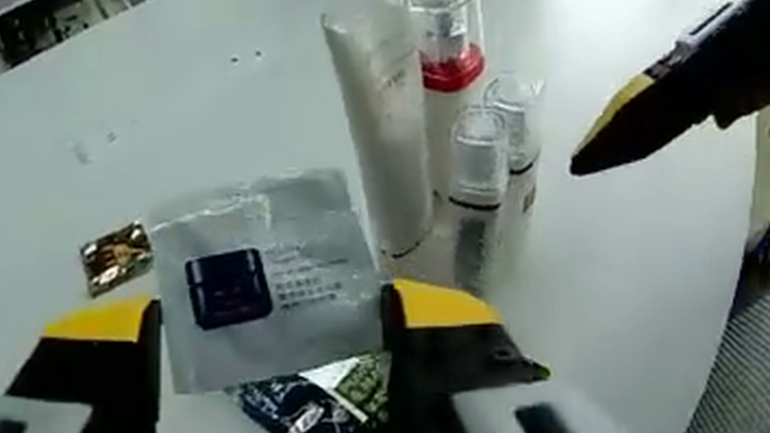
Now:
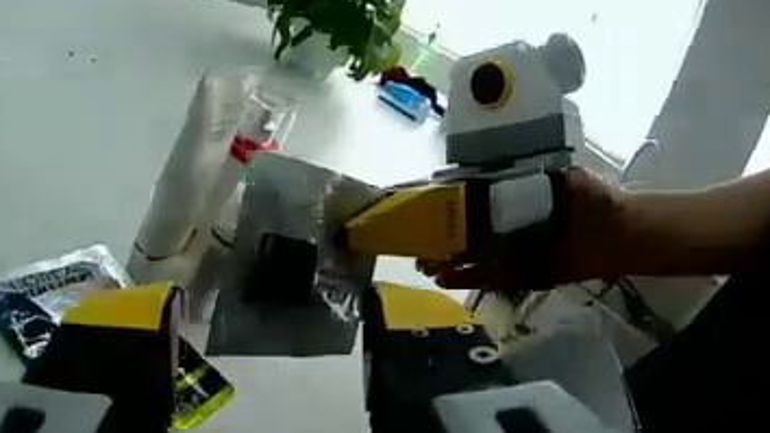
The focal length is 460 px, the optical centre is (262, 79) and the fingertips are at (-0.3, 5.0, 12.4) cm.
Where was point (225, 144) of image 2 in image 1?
[413, 84]
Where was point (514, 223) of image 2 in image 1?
out of view
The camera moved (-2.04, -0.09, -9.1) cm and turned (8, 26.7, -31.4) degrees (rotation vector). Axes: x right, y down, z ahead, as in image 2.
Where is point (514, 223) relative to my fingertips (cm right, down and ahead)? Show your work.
In image 1: out of view, so can't triangulate
Estimated depth ~ 16.0 cm
Right of the camera ~ 10.2 cm
Down from the camera ~ 5.9 cm
From the fingertips = (right, down, depth) - fingertips = (10.2, 5.9, 16.0) - (-0.3, 5.0, 12.4) = (10.5, 0.9, 3.6) cm
Between the fingers? no
